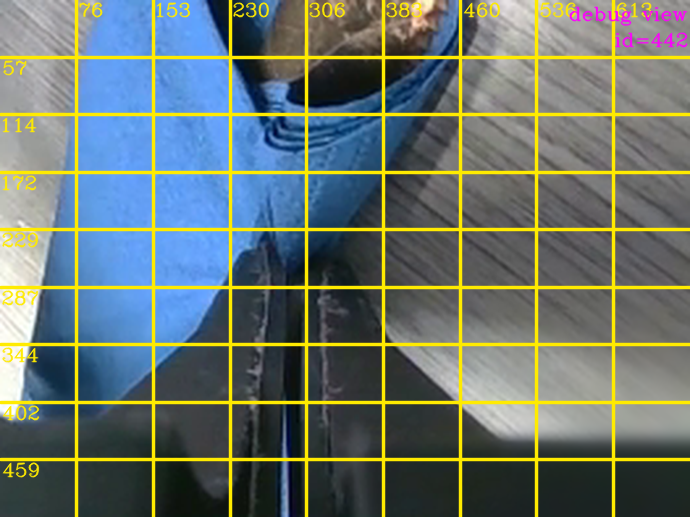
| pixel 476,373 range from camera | 15 centimetres |
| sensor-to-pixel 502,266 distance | 13 centimetres |
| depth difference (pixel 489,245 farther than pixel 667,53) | 3 centimetres |
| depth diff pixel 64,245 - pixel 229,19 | 6 centimetres |
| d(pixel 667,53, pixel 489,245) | 4 centimetres |
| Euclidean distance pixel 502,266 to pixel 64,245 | 9 centimetres |
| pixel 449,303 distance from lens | 14 centimetres |
